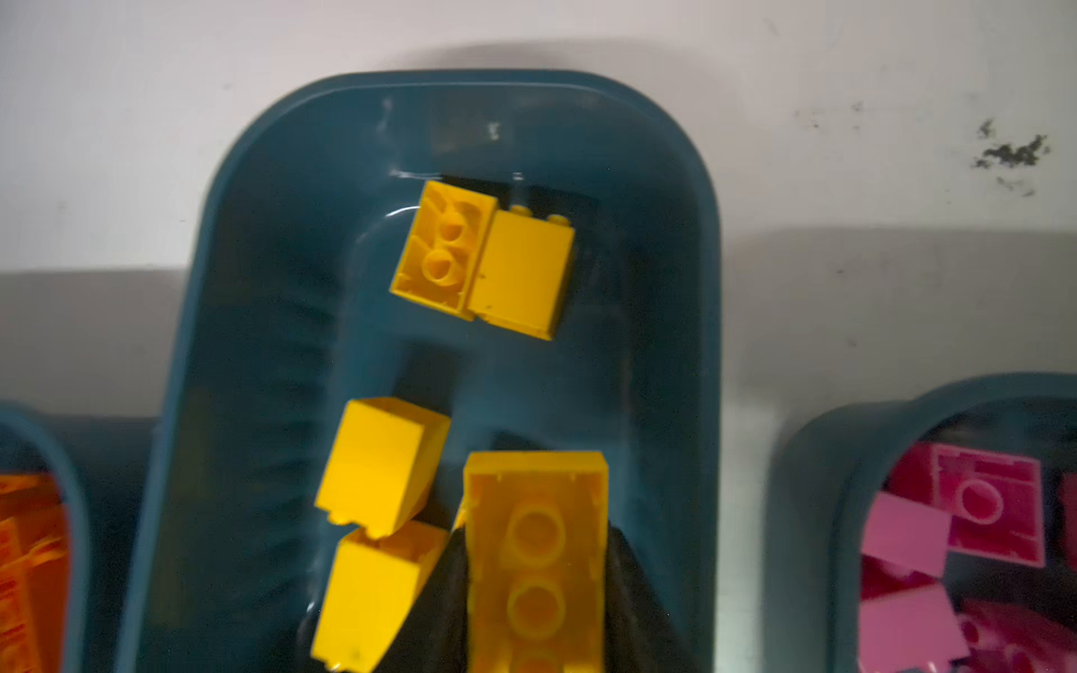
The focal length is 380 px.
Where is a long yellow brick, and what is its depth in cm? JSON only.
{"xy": [536, 554], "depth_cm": 8.0}
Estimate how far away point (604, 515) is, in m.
0.082
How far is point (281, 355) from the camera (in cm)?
15.2
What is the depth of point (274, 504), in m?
0.153
